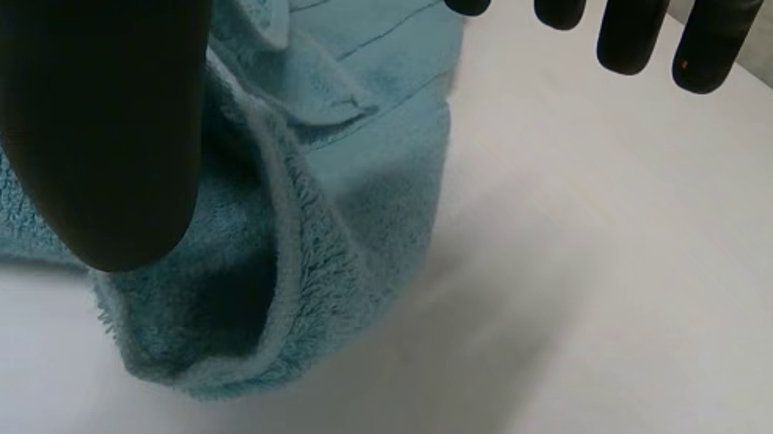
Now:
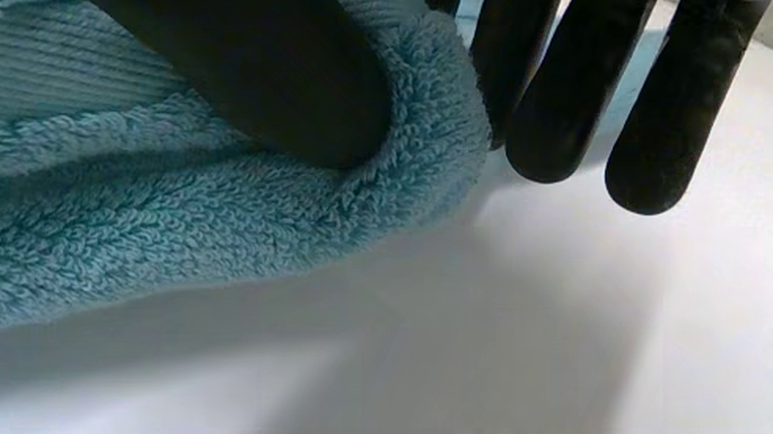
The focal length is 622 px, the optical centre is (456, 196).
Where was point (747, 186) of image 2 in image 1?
[667, 163]
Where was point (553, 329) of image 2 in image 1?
[489, 239]
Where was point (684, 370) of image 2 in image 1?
[579, 284]
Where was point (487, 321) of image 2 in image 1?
[441, 225]
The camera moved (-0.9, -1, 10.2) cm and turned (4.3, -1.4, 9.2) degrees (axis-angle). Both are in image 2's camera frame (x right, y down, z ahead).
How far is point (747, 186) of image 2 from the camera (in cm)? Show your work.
In image 1: (667, 163)
Lens distortion: small
Without the rotation = (667, 163) rotated by (-4.3, 1.4, -9.2) degrees = (679, 175)
Shift in x = 679 − 747 = -68 px
Pixels from centre = 679 − 456 = 223 px
Depth = (focal length × move right − pixels from centre × move ahead) ÷ shift = (622 × (-0.9) − 223 × 10.2) ÷ (-68) = (-559.8 − 2274.6) ÷ (-68) = -2834.4 ÷ (-68) = 41.7 cm
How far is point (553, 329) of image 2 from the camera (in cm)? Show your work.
In image 1: (489, 239)
Lens distortion: small
Without the rotation = (489, 239) rotated by (-4.3, 1.4, -9.2) degrees = (515, 279)
Shift in y = 279 − 329 = -50 px
Pixels from centre = 279 − 196 = 83 px
Depth = (focal length × move down − pixels from centre × move ahead) ÷ shift = (622 × (-1) − 83 × 10.2) ÷ (-50) = (-622 − 846.6) ÷ (-50) = -1468.6 ÷ (-50) = 29.4 cm
